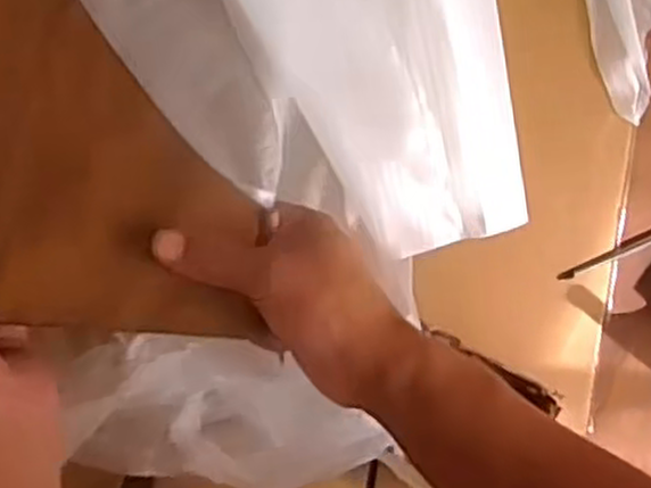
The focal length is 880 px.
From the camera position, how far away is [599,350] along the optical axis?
2.085ft

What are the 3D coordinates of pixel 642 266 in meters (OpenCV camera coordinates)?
(0.239, 0.018, 0.637)

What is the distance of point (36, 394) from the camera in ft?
1.560

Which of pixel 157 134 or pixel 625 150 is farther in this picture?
pixel 625 150

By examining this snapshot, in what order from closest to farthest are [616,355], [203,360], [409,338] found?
[409,338]
[203,360]
[616,355]

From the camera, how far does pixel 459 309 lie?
0.634 meters

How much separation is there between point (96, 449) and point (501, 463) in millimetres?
235

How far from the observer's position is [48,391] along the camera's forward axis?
18.92 inches

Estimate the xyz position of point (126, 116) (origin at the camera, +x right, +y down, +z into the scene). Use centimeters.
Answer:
(-10.1, -6.8, 50.6)

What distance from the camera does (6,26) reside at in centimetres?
52.4

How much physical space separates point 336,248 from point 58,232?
140 mm

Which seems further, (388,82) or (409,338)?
(388,82)

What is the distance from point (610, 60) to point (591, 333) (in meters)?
0.208

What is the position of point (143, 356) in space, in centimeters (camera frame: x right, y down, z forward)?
(-9.1, 5.9, 49.5)

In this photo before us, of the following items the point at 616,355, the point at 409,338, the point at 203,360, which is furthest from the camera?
the point at 616,355

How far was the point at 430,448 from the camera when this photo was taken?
0.442 m

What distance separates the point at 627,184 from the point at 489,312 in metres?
0.144

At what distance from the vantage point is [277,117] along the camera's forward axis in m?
0.507

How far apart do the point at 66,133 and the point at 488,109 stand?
23.4 centimetres

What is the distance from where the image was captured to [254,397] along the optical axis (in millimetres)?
511

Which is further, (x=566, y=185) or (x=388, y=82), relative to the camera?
(x=566, y=185)

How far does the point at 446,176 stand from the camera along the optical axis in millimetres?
528

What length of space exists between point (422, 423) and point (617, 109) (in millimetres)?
323
